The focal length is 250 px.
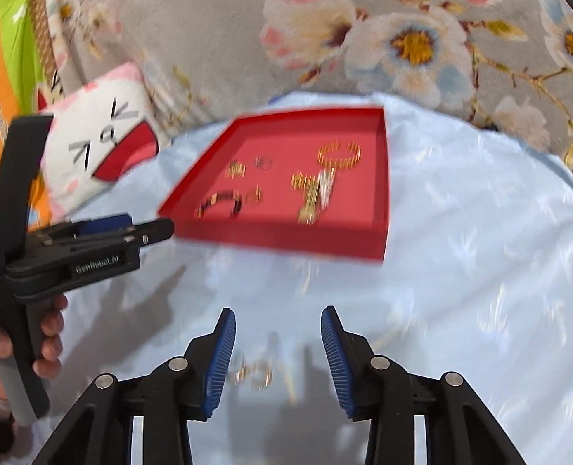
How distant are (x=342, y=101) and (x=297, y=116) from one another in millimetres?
103

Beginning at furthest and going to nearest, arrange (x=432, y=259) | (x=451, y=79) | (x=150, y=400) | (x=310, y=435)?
(x=451, y=79) → (x=432, y=259) → (x=310, y=435) → (x=150, y=400)

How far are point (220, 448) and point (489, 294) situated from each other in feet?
0.782

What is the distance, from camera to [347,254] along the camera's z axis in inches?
8.61

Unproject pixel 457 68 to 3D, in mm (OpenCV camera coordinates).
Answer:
(268, -265, 271)

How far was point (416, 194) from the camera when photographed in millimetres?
269

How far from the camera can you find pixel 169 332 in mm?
198

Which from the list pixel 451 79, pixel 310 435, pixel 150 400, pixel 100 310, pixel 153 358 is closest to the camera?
pixel 150 400

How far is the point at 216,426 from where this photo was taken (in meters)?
0.133

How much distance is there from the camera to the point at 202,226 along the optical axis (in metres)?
0.251

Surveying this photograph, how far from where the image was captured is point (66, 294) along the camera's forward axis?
0.256 metres

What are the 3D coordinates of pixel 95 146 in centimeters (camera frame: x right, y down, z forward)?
(-43.5, -20.9, 44.5)

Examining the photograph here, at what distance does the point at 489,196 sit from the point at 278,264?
0.863 feet

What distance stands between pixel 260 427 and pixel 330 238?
0.155 meters

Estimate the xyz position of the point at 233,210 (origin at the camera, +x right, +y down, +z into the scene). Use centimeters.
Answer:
(-6.5, -2.7, 30.8)

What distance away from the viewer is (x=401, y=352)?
0.499 feet

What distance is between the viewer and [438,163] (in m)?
0.282

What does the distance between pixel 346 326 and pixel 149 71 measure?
712 millimetres

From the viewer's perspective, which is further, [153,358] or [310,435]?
[153,358]

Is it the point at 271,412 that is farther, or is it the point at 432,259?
the point at 432,259

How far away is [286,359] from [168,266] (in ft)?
0.570

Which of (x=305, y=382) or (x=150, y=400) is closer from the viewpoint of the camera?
(x=150, y=400)

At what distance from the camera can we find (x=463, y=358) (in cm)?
13.5
